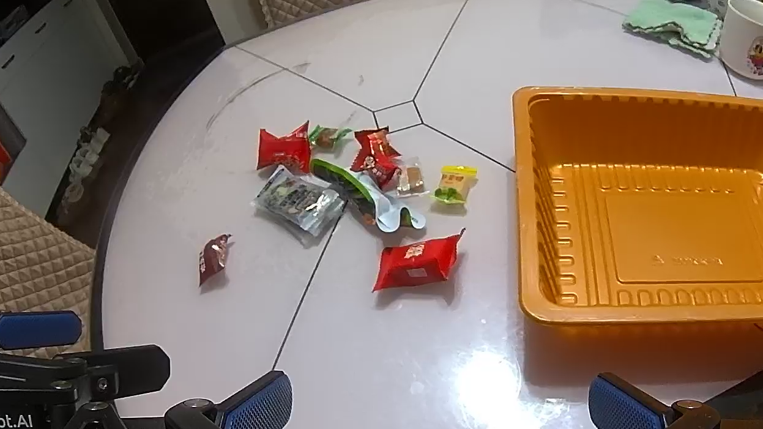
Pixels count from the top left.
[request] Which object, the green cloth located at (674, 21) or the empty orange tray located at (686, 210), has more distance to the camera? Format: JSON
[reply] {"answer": "green cloth"}
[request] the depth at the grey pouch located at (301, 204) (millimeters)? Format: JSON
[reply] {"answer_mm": 372}
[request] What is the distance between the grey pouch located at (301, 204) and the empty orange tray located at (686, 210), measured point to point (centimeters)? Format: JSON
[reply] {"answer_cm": 32.4}
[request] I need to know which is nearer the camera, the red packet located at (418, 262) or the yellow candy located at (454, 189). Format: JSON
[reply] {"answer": "red packet"}
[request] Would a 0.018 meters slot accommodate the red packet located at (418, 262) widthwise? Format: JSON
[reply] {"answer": false}
